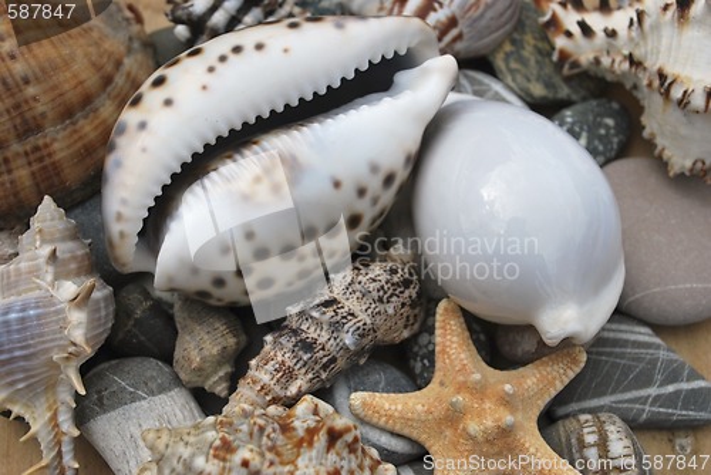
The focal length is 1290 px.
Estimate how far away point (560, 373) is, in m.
0.266
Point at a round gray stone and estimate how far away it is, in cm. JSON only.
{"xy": [376, 384], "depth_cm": 26.9}
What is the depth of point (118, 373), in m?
0.268
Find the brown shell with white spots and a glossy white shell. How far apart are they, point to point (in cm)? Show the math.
Brown shell with white spots: pixel (334, 332), depth ≈ 26.0 cm
Glossy white shell: pixel (516, 221), depth ≈ 25.5 cm
Offset across the image ≈ 4.2 cm
Depth offset = 26.0 - 25.5 = 0.5 cm
Distance = sqrt(offset across the image^2 + depth offset^2) = sqrt(4.2^2 + 0.5^2) = 4.2 cm
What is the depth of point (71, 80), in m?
0.270
